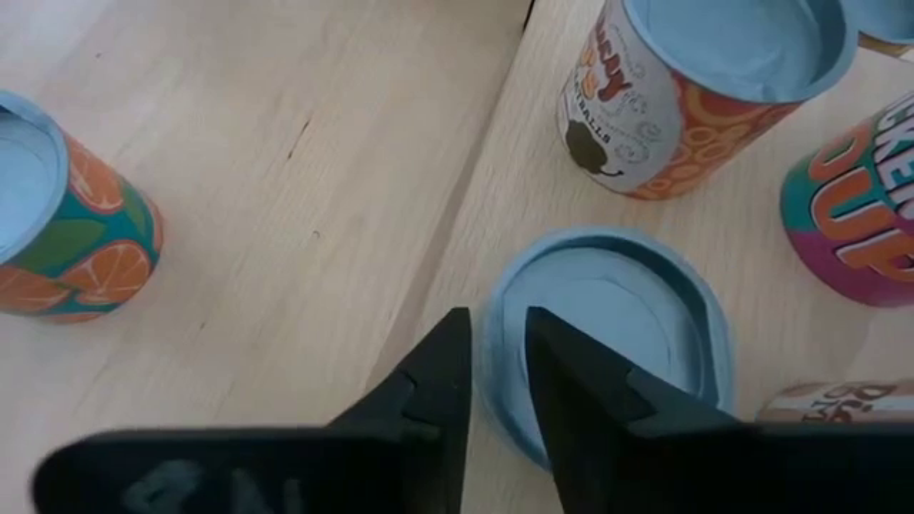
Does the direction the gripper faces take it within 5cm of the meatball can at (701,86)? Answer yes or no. no
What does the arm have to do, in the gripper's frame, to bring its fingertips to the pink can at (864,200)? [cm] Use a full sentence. For the jaws to reach the pink can at (864,200), they need to travel 11.2cm to the right, 2.3cm up and 3.9cm forward.
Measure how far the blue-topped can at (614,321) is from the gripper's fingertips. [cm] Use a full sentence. Distance from the claw tips to the blue-topped can at (614,321) is estimated at 3.4cm.
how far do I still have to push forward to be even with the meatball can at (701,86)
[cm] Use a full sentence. Looking down the gripper's axis, the fingertips are behind the meatball can at (701,86) by 2.5cm.
